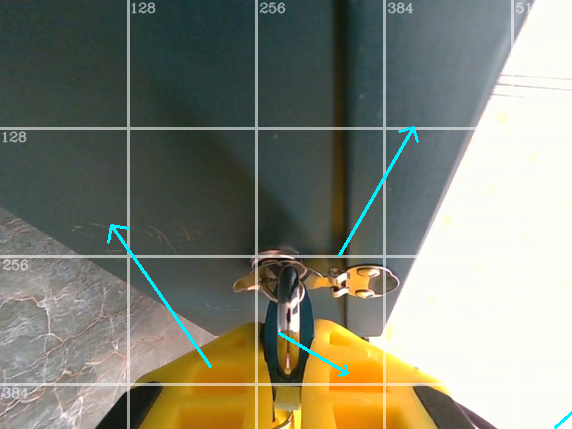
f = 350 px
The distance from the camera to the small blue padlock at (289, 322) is 2.8 in.
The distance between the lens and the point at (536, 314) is 22.2 in.
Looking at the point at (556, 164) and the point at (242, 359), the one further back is the point at (556, 164).
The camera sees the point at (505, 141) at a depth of 25.0 in.
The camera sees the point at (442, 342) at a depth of 23.0 in.
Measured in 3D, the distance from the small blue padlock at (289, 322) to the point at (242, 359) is 0.5 in.
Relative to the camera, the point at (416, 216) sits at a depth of 2.5 in.
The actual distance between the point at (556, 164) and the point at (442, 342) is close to 14.5 in.
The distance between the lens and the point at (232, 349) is 3.0 in.
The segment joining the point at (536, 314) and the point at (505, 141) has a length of 11.9 in.
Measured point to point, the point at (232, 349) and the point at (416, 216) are 1.9 in apart.
